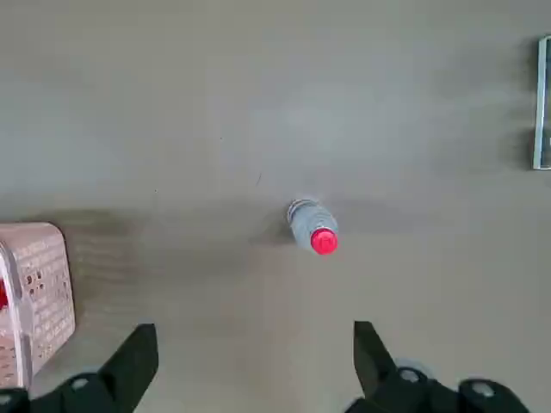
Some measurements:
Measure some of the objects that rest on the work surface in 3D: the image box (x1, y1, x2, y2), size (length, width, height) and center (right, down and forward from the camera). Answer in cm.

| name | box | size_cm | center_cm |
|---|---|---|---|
| clear bottle with red cap | [287, 199, 337, 255] | [6.1, 5.0, 19.8] | [5.1, 2.1, 51.9] |

